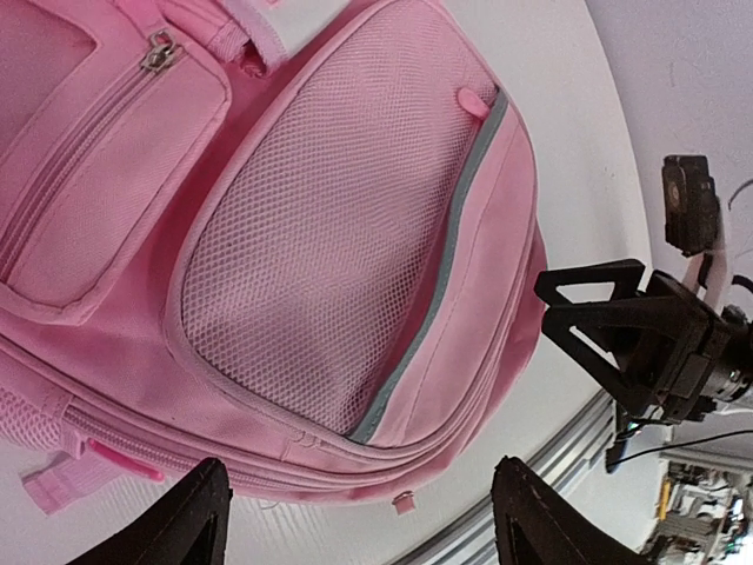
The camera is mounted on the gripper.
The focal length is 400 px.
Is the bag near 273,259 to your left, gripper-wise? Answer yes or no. Yes.
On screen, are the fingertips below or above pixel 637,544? Above.
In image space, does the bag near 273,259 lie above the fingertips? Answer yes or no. Yes.
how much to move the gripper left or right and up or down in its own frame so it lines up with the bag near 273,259 Left: 32 mm; up: 34 mm.
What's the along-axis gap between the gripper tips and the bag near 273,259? 61 mm.
